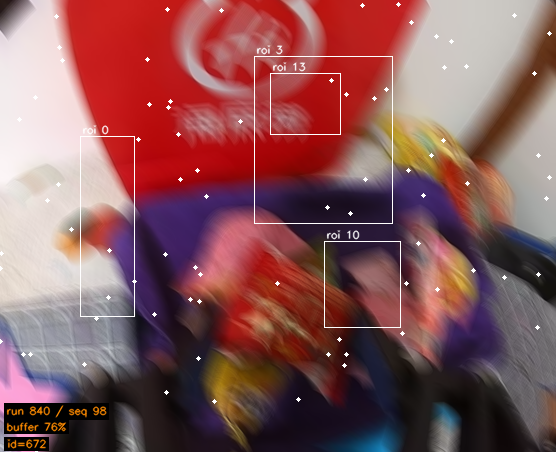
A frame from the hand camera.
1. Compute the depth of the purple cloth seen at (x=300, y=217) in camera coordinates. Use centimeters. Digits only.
22.8
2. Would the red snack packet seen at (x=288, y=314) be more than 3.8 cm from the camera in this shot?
Yep
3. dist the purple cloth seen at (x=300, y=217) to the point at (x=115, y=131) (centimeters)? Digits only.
17.4
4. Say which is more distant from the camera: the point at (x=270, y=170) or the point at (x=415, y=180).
point at (x=415, y=180)
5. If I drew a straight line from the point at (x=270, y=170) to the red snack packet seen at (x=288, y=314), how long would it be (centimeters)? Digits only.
15.9
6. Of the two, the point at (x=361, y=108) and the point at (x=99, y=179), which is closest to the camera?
point at (x=361, y=108)
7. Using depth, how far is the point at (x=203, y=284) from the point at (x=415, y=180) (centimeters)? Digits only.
25.7
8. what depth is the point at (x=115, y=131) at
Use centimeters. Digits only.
14.4
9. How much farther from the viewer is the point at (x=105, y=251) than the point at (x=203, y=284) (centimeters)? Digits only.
4.8
